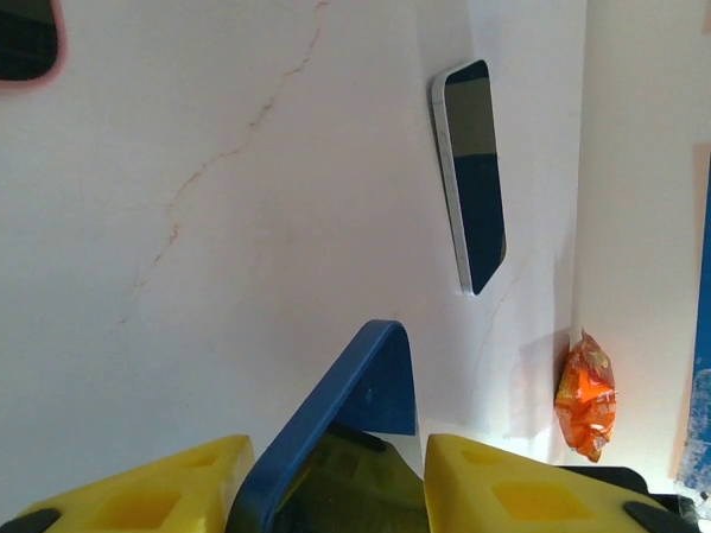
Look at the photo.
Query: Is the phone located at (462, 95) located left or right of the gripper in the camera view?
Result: right
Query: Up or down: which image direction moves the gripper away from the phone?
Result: down
